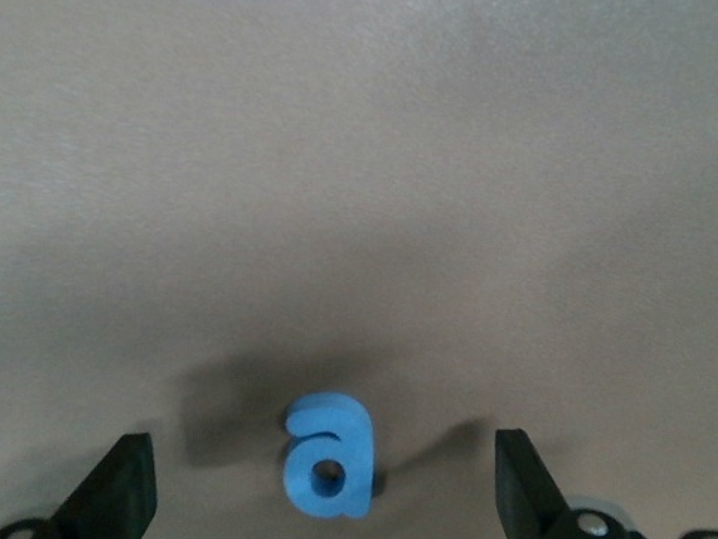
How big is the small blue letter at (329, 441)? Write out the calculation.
True span ≈ 3.4 cm
Opposite edges: (329, 393), (329, 517)
Span in the image = 517 - 393 = 124 px
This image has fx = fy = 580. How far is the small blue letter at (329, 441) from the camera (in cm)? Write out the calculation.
Depth = focal length · true span / span in the image = 580 · 3.4 / 124 = 15.9 cm
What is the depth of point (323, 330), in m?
0.155
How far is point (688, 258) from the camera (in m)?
0.152
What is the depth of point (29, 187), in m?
0.148
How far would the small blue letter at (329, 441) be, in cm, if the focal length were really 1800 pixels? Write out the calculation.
Depth = focal length · true span / span in the image = 1800 · 3.4 / 124 = 49.4 cm
